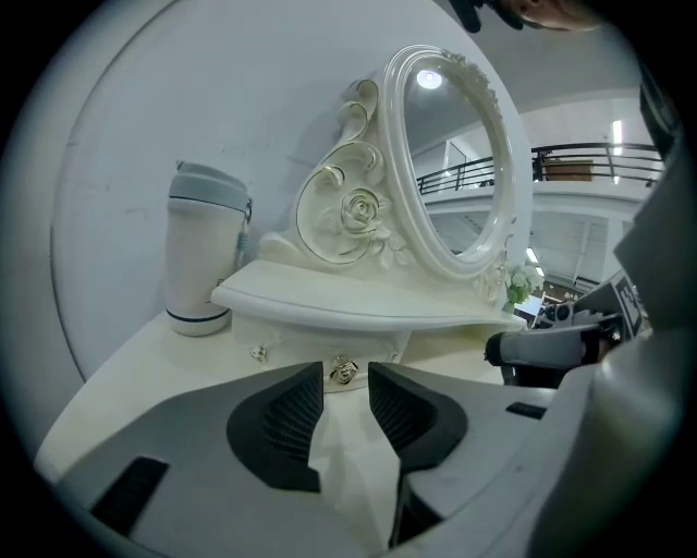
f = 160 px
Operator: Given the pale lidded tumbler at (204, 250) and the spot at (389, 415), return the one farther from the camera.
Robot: the pale lidded tumbler at (204, 250)
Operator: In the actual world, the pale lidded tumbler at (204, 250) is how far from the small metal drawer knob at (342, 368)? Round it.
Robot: 0.17 metres
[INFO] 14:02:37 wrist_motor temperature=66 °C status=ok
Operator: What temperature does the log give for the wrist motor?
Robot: The log gives the wrist motor temperature as 66 °C.
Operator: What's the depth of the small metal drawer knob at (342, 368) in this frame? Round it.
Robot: 0.13 metres
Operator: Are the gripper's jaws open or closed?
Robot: The gripper is open, with a gap between its jaws.
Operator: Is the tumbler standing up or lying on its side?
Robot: Standing upright
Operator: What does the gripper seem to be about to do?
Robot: Pull a small drawer's knob
